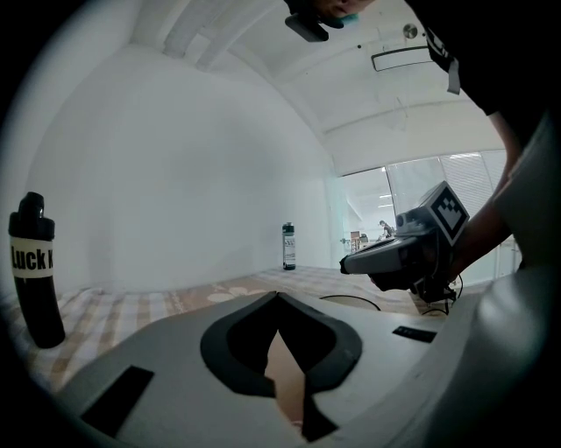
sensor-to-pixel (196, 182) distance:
0.46 m
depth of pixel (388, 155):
1.84 m
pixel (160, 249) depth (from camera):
0.34 m
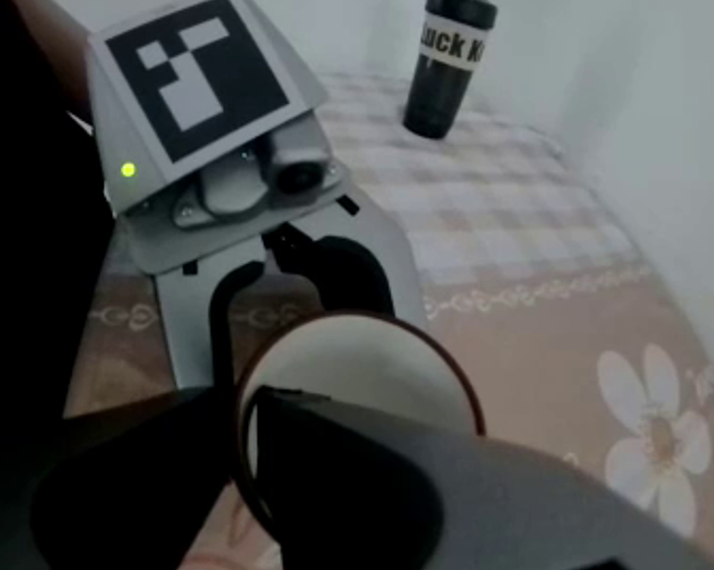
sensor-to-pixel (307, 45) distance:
0.53 m
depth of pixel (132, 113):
0.07 m
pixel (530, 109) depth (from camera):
0.55 m
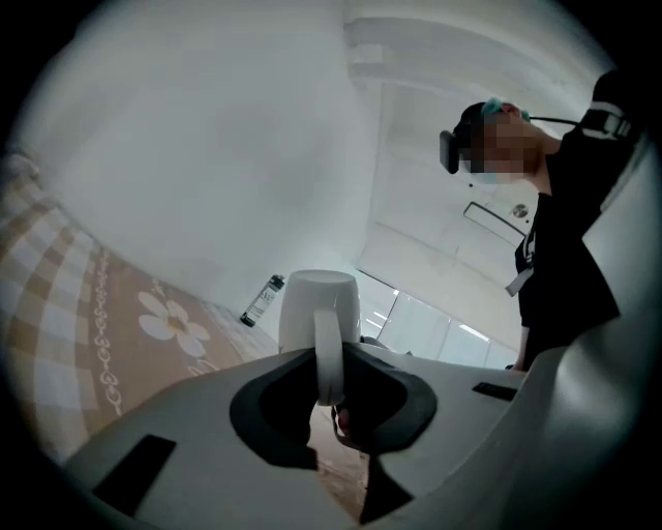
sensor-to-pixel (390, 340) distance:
2.50 m
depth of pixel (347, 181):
1.05 m
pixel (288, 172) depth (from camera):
0.56 m
